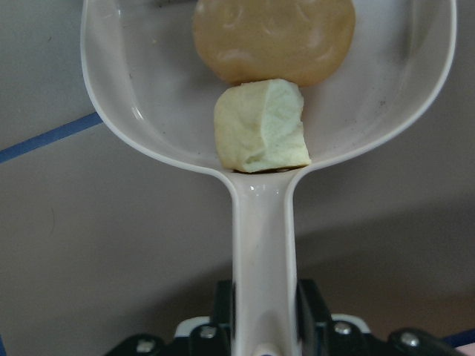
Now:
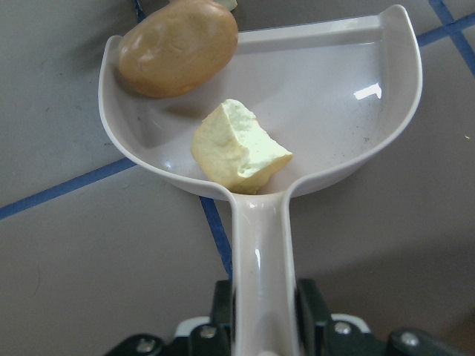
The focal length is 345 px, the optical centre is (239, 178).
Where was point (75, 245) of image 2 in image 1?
[88, 187]
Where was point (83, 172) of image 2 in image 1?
[92, 110]
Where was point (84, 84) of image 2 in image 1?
hidden
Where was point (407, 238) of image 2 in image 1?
[443, 191]
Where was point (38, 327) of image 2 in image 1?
[57, 267]
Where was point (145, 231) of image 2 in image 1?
[160, 175]
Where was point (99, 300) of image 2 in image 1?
[116, 243]
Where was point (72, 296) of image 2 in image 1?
[88, 238]
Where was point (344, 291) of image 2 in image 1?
[368, 244]
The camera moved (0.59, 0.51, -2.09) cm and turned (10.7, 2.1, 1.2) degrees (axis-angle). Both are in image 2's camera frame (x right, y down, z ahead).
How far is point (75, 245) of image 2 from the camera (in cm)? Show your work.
In image 1: (88, 187)
Lens distortion: small
Corrected for the turn = (88, 187) rotated by (-10.7, -2.1, -1.2) degrees = (70, 257)
Shift in y = 257 - 245 = 12 px
Pixels from centre = 257 - 178 = 79 px
Depth = (focal length * move down - pixels from centre * move ahead) / shift = (345 * 0.51 - 79 * (-2.09)) / 12 = (175.95 - (-165.11)) / 12 = 341.06 / 12 = 28.4 cm
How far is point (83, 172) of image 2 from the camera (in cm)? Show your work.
In image 1: (92, 110)
Lens distortion: small
Corrected for the turn = (92, 110) rotated by (-10.7, -2.1, -1.2) degrees = (79, 178)
Shift in y = 178 - 172 = 6 px, too small to triangulate
Estimated depth ~ 29.7 cm
